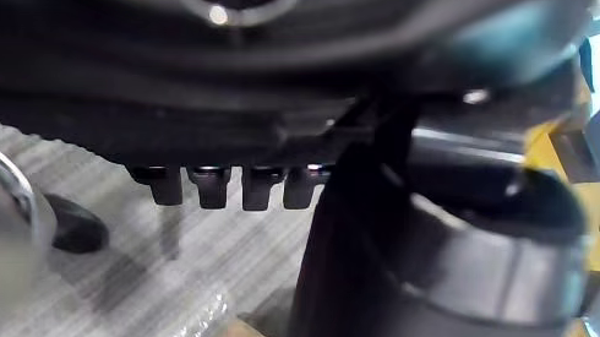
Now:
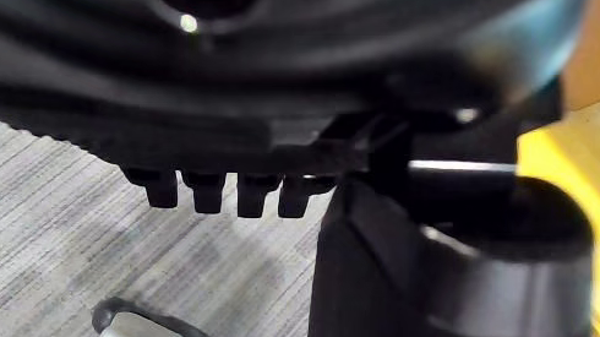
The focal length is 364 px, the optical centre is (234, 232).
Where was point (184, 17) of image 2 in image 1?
moved
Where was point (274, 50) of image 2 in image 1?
moved
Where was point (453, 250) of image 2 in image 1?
on the gripper
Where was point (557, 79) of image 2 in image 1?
on the gripper
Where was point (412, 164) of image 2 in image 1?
moved
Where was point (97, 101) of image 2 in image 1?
on the gripper
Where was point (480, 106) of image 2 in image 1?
on the gripper
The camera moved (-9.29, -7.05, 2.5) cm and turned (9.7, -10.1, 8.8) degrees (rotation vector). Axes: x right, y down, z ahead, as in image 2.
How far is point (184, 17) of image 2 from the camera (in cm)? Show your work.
Match in image 1: it moved, so can't triangulate
Depth by eye: about 4.5 cm
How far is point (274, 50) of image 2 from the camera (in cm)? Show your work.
Match in image 1: it moved, so can't triangulate
Depth by eye: about 4.5 cm
